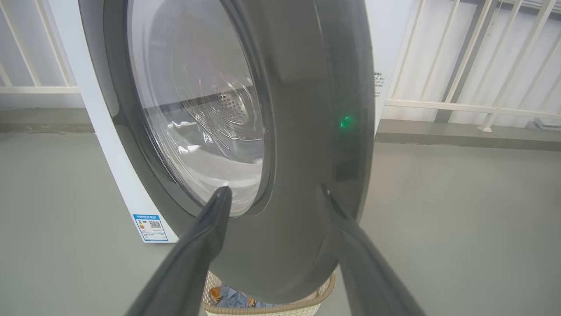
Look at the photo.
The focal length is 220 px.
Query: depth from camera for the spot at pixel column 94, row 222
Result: 65.5 centimetres
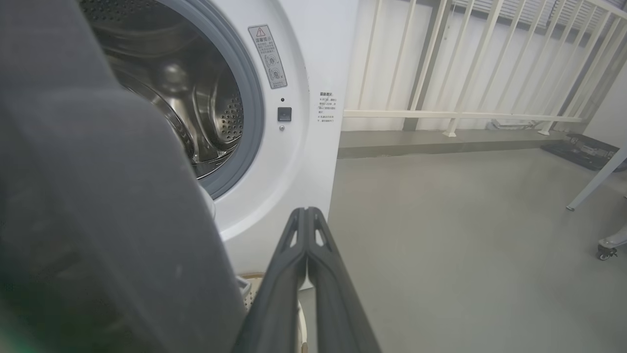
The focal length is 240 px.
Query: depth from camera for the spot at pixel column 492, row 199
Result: 106.6 centimetres
